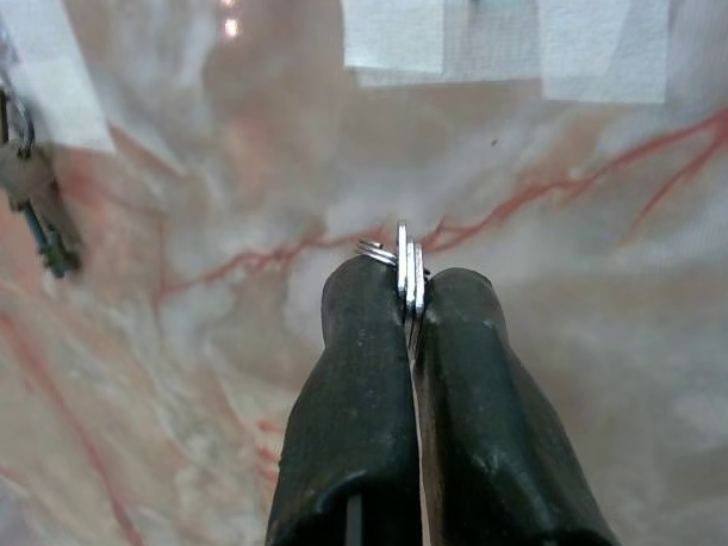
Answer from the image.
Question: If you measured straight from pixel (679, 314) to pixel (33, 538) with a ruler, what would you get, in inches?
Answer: 22.0 inches

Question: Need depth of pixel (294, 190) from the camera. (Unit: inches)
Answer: Close to 7.9 inches.

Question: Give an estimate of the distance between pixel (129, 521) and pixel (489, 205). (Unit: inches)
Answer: Looks like 14.8 inches.

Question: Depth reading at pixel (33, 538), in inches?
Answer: Looks like 17.9 inches.

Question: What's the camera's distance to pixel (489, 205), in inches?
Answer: I'd say 6.9 inches.

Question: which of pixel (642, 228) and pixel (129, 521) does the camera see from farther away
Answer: That's pixel (129, 521).

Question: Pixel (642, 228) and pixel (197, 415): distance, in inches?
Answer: It's about 10.0 inches.

